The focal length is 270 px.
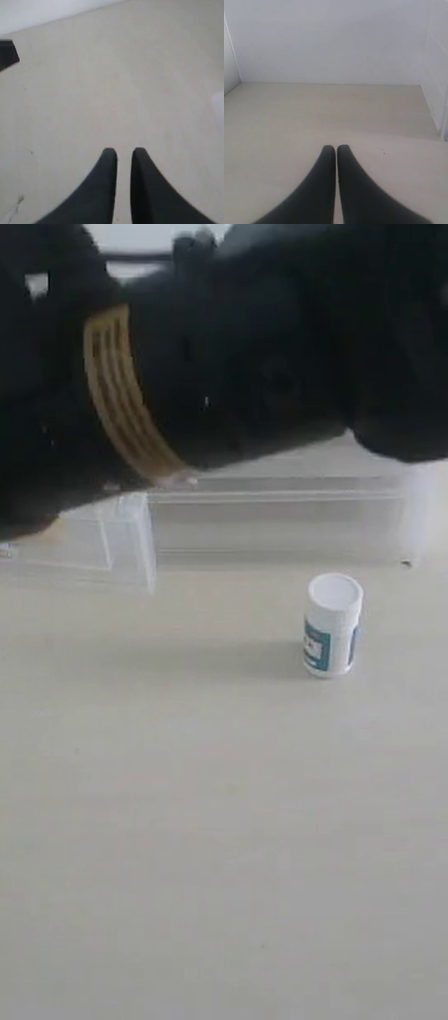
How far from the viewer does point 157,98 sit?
1.586ft

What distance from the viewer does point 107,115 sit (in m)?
0.48

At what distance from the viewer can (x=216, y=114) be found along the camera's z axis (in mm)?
434

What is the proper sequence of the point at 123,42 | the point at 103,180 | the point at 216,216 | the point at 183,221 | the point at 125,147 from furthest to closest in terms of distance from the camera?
the point at 123,42
the point at 125,147
the point at 216,216
the point at 103,180
the point at 183,221

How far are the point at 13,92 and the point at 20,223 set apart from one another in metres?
0.27

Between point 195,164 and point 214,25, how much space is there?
0.37 m

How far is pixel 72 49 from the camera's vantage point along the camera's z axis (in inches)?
24.90

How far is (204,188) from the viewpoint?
360 millimetres

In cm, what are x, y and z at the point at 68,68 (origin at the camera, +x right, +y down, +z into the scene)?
(-9.4, -9.4, 58.7)

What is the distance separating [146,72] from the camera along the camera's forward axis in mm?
535

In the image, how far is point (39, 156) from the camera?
448mm

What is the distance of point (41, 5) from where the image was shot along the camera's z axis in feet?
2.22

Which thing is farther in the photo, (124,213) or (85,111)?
(85,111)

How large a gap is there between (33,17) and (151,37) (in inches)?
12.25

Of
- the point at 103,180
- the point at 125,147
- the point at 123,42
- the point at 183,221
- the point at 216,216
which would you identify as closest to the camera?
the point at 183,221

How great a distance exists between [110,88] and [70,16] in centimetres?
31.3

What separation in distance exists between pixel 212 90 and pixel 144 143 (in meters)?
0.16

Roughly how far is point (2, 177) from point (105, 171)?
384 millimetres

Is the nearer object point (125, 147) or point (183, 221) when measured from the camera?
point (183, 221)

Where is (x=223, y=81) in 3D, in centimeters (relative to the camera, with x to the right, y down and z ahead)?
(20.2, -5.5, 47.9)

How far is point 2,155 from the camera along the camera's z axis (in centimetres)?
46.4

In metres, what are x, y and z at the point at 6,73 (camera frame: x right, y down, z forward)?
(-0.232, -0.086, 0.616)

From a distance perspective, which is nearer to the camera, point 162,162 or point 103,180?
point 103,180
